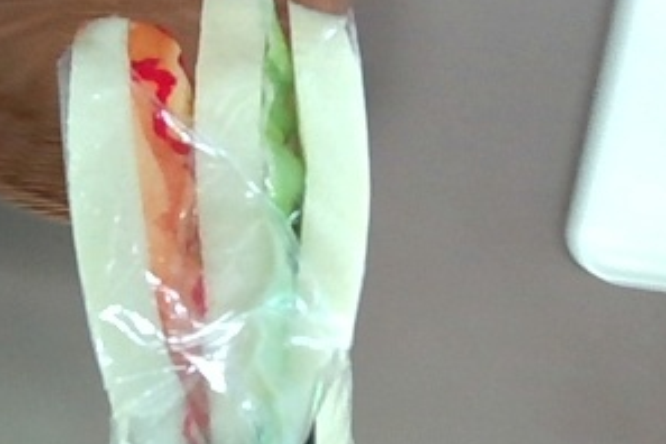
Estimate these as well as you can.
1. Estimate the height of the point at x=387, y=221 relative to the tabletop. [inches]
0.0 inches
